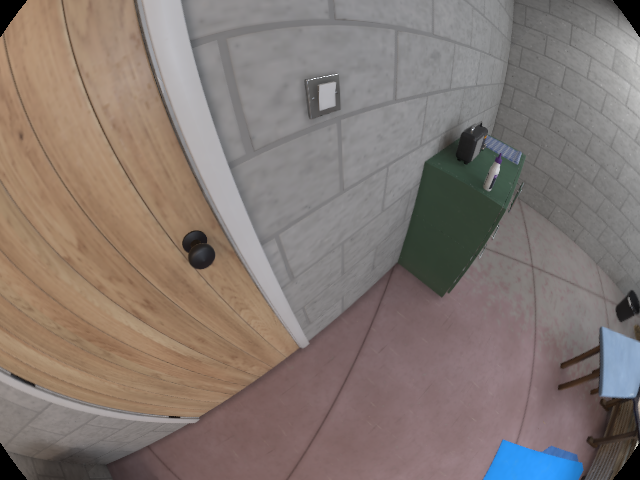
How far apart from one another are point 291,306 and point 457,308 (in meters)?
1.098

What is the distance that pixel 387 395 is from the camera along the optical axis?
98.4cm

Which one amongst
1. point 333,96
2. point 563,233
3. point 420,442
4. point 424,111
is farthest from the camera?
point 563,233

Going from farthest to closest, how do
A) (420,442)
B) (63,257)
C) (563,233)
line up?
(563,233), (420,442), (63,257)

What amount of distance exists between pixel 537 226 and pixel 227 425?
3.072 meters

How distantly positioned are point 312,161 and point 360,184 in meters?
0.230

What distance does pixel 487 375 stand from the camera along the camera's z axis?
0.931 m

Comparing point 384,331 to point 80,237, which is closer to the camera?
point 80,237

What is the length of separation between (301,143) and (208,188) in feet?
0.697

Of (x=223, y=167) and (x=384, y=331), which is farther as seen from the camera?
(x=384, y=331)

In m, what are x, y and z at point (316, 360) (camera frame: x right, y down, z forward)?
(-0.020, 0.674, 1.155)

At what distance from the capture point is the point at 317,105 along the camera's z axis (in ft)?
1.313

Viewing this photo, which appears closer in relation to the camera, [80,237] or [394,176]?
[80,237]

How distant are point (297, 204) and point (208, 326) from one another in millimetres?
429

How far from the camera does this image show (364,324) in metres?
1.269

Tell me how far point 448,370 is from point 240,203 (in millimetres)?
1345

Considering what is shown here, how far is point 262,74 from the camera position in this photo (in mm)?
301

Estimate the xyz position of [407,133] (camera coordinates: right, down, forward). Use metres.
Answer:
(0.303, -0.368, 0.691)

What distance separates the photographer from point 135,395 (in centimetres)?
48.0

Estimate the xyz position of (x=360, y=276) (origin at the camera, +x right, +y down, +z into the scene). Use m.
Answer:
(0.209, 0.188, 1.153)

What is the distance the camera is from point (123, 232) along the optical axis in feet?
0.937

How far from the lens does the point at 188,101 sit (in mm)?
244

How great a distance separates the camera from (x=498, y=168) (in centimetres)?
67.9
